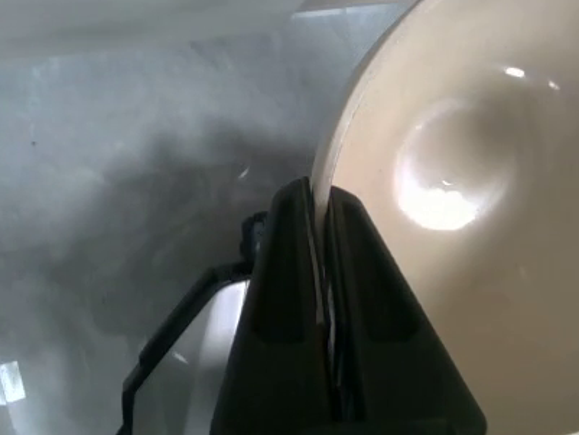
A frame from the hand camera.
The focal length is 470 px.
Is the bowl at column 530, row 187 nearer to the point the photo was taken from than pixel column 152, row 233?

yep

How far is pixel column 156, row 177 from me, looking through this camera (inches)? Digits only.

24.2

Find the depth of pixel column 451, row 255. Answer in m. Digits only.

0.194

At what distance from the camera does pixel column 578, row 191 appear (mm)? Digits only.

189

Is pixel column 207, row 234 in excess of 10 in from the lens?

yep

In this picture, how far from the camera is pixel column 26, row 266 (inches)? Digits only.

23.5

